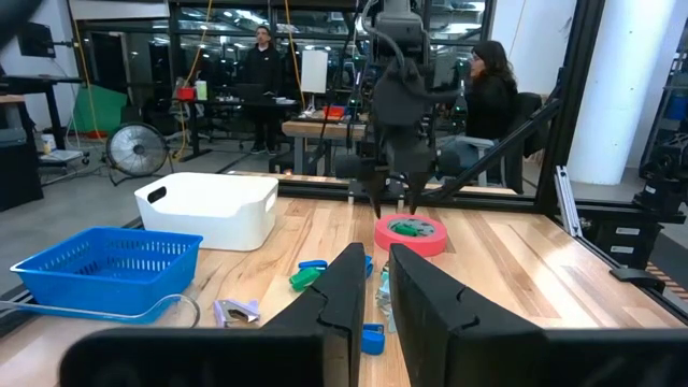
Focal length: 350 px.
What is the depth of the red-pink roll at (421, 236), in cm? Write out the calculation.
Physical size ≈ 11.4 cm
Edge pixels: (376, 228), (446, 241)
Size in pixels = √((446 - 376)² + (241 - 228)²) = 71 px
Distance from the camera = focal length · physical size / size in pixels = 350 · 11.4 / 71 = 56.2 cm
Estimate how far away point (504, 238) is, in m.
0.614
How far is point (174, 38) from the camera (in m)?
4.442
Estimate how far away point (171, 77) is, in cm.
455.8
